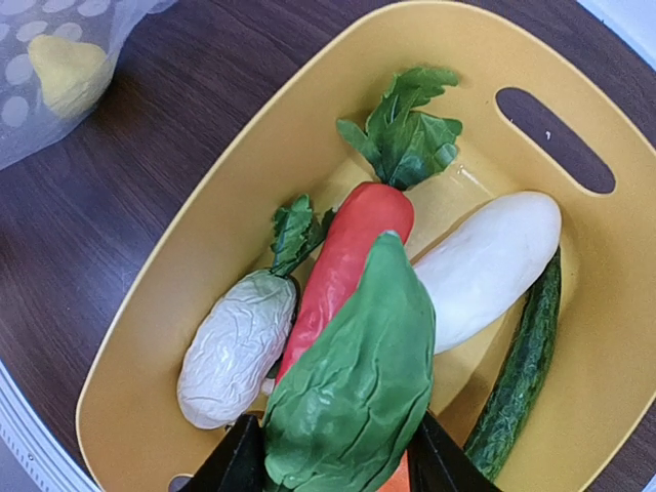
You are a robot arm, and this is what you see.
Estimate the camera's range to the pale cabbage at column 237, row 350.
A) 0.187 meters
B) 0.042 meters
C) 0.020 meters
D) 0.089 meters
Answer:
A)
How far is the cucumber at column 525, row 370 from me, looking through this camera?
A) 0.104 meters
B) 0.173 meters
C) 0.287 meters
D) 0.476 meters
Answer:
B)
Where along the depth axis is the white radish at column 492, row 261, counting from the camera?
A) 0.170 meters
B) 0.295 meters
Answer:
A)
Give the depth of the red root at column 354, row 231 relative to the camera.
A) 0.192 meters
B) 0.105 meters
Answer:
A)
what's the real distance the surface at column 495, row 363 to the surface at column 153, row 119
A) 1.152 meters
B) 0.331 meters
C) 0.618 meters
Answer:
B)
Could you work out the distance between the red root at column 354, row 231 and the cucumber at column 525, row 370?
A) 0.220 meters
B) 0.370 meters
C) 0.131 meters
D) 0.078 meters
Answer:
C)
So how far away from us is the surface at column 239, row 239 in this picture?
A) 0.181 meters
B) 0.382 meters
C) 0.086 meters
D) 0.807 meters
Answer:
A)
